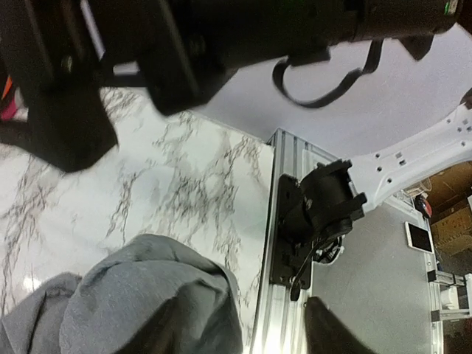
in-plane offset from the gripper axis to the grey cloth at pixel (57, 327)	left by 201 mm / down by 137 mm
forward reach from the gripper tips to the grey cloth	42 mm
